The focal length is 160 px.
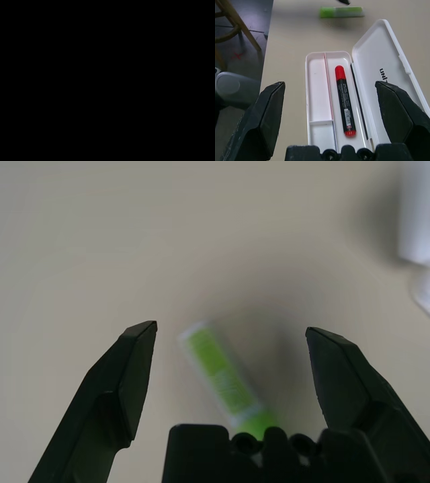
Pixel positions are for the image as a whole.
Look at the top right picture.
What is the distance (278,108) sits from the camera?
10.5cm

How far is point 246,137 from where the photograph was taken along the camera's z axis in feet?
0.234

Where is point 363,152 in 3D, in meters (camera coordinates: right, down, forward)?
(0.016, 0.028, 0.062)

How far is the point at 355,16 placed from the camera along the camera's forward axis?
38.5cm

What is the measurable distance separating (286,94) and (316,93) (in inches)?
2.00

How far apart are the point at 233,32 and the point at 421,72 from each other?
113.3 cm

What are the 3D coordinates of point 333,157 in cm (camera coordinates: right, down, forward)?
(0.4, 3.0, 6.2)

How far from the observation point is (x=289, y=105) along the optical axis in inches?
10.06

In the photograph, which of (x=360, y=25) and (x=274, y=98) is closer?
(x=274, y=98)

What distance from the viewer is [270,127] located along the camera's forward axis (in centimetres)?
9.0

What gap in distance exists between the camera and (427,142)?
7.3 cm

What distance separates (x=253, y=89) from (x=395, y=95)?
16.89 inches

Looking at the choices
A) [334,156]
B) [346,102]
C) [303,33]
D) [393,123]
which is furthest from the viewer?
[303,33]

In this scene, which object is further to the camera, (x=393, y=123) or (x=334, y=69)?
(x=334, y=69)

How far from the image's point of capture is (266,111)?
0.280 feet

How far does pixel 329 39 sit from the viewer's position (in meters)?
0.340

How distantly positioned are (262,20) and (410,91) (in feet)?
4.920
